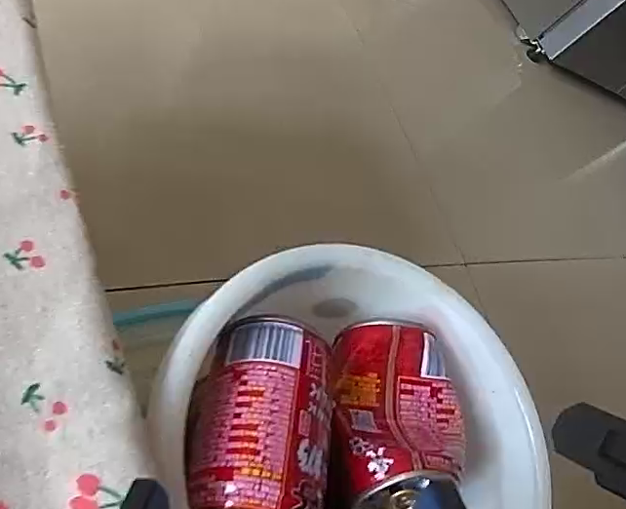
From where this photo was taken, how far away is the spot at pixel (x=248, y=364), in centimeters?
21.8 centimeters
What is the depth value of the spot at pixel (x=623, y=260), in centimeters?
117.5 centimeters
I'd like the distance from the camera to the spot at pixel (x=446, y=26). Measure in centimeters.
119.3 centimeters
